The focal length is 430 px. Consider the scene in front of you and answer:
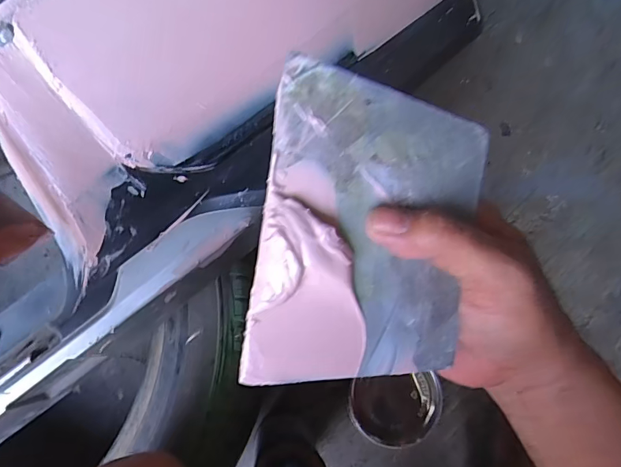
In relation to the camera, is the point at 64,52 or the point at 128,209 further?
the point at 128,209

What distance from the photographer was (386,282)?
20.0 cm

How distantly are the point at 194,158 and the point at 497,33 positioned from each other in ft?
2.990

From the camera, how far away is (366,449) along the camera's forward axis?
0.683m

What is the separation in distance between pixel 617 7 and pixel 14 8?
1289mm

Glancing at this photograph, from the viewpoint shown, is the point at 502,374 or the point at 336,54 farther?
the point at 336,54

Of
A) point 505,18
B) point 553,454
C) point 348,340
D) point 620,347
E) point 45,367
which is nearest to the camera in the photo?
point 348,340

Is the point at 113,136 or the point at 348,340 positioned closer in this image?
the point at 348,340

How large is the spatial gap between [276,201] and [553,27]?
1.084m

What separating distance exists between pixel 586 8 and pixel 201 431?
124.5cm

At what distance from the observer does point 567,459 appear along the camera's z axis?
221 millimetres

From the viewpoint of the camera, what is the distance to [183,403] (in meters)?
0.441

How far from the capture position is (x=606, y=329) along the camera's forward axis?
0.833 meters

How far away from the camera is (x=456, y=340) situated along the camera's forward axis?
20.3 cm

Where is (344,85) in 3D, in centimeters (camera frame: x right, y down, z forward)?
(1.5, -6.5, 19.1)

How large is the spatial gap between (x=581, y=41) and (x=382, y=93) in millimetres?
1052

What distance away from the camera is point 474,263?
0.591ft

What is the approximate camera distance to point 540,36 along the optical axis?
978 millimetres

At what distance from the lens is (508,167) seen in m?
0.885

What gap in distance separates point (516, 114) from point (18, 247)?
0.925 m

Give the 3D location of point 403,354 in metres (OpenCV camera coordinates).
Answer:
(0.043, 0.056, 0.201)

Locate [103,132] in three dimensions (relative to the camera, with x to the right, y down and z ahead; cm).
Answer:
(-14.6, -7.1, 30.5)

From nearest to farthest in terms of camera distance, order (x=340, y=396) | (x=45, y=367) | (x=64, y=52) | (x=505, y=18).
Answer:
(x=64, y=52) → (x=45, y=367) → (x=340, y=396) → (x=505, y=18)
